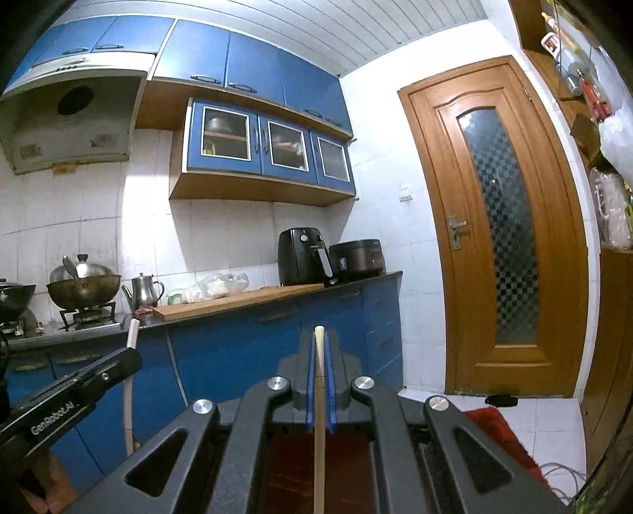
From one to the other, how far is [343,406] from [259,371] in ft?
2.427

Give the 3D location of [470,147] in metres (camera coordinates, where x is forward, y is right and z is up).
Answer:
(0.978, 0.822, 0.680)

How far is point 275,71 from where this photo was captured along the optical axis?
101.0 cm

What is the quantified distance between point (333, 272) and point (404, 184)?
0.672m

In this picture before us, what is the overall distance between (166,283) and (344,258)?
36.70 inches

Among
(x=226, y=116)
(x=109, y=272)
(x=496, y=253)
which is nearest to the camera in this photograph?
(x=109, y=272)

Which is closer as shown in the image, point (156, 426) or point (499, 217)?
point (156, 426)

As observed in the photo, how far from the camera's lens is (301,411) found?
7.1 cm

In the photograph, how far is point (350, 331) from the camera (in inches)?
41.84

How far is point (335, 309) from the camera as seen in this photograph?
1.003 metres

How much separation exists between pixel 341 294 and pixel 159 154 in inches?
45.77

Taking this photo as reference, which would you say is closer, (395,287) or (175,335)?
(175,335)

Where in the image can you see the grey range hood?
(75, 119)

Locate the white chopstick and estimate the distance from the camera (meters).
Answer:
(133, 336), 0.144 meters

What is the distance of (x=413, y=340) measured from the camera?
136.9cm

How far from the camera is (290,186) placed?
1.204 metres

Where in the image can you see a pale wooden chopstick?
(319,356)

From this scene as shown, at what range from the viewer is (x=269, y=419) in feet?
0.214

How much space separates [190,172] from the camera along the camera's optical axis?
802 millimetres

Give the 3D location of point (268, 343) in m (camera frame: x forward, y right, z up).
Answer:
(0.769, -0.159, -0.228)
